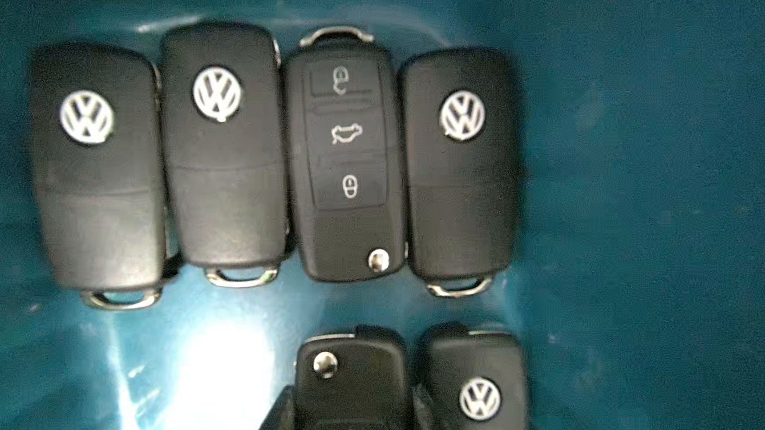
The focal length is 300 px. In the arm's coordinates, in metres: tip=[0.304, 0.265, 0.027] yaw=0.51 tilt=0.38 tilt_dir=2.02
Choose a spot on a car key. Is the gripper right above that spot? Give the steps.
Car key: pixel (350, 377)
Going straight down, the gripper lands at: (366, 400)
Offset right in the picture ≈ -0.005 m
Offset up in the picture ≈ 0.016 m
Picture right, in the arm's axes = (cos(yaw), sin(yaw)) = (cos(0.51), sin(0.51)) = (0.873, 0.488)
Picture up, in the arm's axes = (-sin(yaw), cos(yaw)) = (-0.488, 0.873)
Move = offset right × picture right + offset up × picture up = -0.005 × (0.873, 0.488) + 0.016 × (-0.488, 0.873) = (-0.012, 0.012) m
New position = tip + move = (0.304, 0.265) + (-0.012, 0.012) = (0.292, 0.277) m
Distance to move = √((-0.012)² + 0.012²) = 0.017 m
Lined up (within 0.02 m)? 0.017 < 0.02, so yes
